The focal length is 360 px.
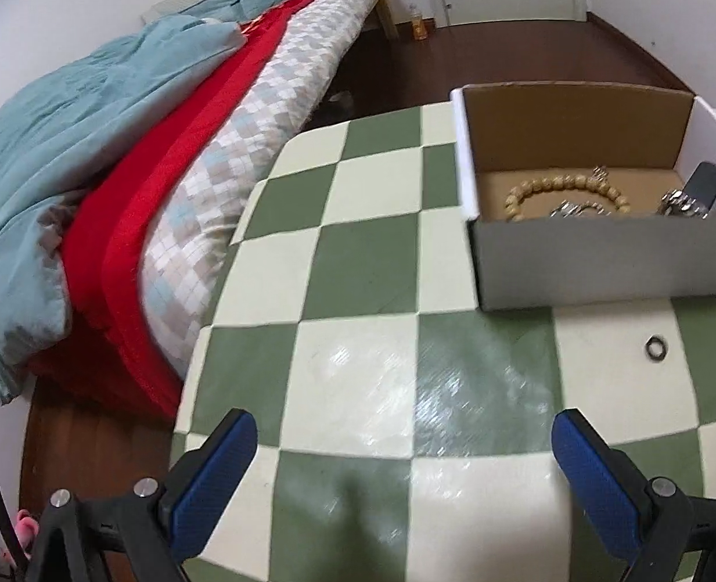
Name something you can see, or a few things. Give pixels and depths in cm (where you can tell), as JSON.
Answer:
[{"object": "wooden bead bracelet", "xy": [563, 190]}, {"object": "teal quilt", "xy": [81, 143]}, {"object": "dark watch", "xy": [701, 190]}, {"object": "white cardboard box", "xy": [615, 259], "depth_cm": 13.2}]

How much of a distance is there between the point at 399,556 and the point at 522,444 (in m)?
0.081

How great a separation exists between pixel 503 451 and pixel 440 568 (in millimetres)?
65

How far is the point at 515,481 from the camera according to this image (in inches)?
5.31

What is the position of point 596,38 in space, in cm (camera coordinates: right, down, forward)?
(121.0, -140.4, 122.2)

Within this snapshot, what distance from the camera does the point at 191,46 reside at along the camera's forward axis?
53.4cm

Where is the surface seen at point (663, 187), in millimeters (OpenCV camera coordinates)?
(222, -82, 183)

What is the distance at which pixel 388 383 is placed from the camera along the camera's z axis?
18.5 centimetres

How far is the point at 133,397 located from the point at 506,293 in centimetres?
53.9

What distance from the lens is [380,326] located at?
0.675 ft

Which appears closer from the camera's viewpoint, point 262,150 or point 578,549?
point 578,549

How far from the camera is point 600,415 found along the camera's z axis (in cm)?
13.4

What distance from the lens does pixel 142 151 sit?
0.426 metres

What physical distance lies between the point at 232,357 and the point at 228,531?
0.115 m

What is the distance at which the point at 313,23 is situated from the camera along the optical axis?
2.325 feet

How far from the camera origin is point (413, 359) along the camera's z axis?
18.7 cm

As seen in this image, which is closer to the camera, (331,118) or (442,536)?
(442,536)

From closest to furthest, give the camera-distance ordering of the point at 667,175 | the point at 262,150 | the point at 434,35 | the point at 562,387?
the point at 562,387, the point at 667,175, the point at 262,150, the point at 434,35
